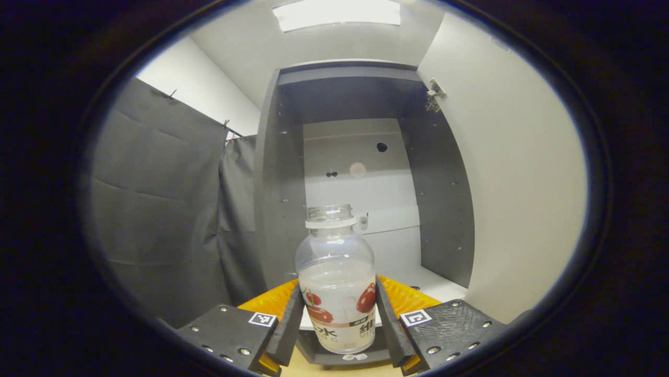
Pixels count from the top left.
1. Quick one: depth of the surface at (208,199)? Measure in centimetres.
around 76.6 centimetres
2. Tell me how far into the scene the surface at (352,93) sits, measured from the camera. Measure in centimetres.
around 37.2 centimetres
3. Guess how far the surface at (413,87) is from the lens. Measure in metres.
around 0.321 metres
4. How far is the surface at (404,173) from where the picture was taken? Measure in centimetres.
around 51.7 centimetres
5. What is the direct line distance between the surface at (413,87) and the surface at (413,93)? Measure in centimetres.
around 3.5 centimetres
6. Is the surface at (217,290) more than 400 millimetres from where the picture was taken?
yep
